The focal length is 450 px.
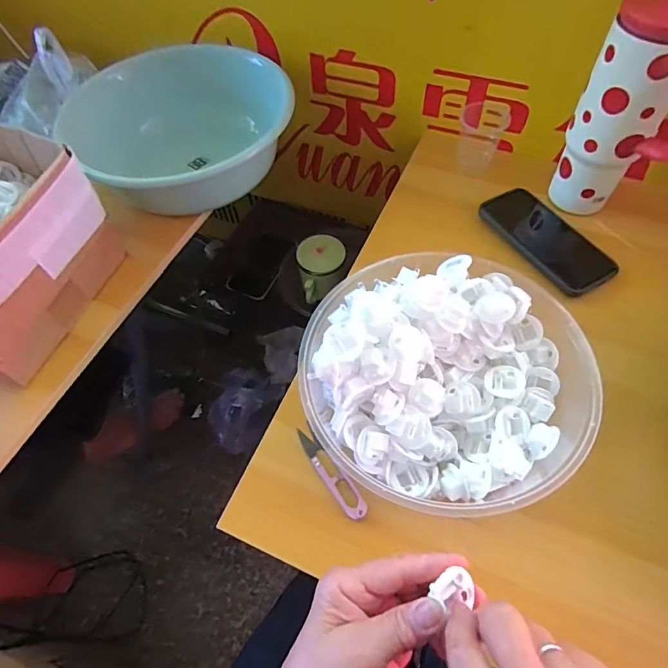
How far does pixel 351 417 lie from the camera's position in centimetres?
39.1

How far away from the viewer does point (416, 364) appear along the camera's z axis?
0.385m

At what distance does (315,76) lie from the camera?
0.675 meters

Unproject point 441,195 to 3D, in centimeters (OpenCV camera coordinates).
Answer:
(16.3, -20.9, 68.0)

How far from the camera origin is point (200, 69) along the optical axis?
66.6cm

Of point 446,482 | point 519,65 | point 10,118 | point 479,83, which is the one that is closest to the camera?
point 446,482

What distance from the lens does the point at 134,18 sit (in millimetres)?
1073

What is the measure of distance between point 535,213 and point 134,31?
3.463ft

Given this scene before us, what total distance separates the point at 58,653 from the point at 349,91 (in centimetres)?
90.4

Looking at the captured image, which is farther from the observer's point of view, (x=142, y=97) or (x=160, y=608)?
(x=160, y=608)

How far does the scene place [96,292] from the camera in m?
0.540

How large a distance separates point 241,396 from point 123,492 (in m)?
0.303

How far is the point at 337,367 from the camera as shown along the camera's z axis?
1.241 ft

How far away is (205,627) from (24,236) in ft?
2.454

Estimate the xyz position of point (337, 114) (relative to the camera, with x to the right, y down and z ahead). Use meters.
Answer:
(0.006, -0.348, 0.715)

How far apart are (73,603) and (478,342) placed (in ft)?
2.872

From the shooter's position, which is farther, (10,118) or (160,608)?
(160,608)

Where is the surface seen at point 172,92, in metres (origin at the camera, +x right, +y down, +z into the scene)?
(-0.238, -0.355, 0.663)

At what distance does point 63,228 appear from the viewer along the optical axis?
1.525 feet

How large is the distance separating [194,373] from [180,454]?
17.5 centimetres

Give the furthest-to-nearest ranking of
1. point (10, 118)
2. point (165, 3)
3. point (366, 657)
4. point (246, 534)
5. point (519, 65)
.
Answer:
point (165, 3) > point (519, 65) > point (10, 118) > point (246, 534) > point (366, 657)

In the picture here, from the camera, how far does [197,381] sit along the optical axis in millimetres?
1021

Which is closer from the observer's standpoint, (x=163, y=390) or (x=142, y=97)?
(x=142, y=97)
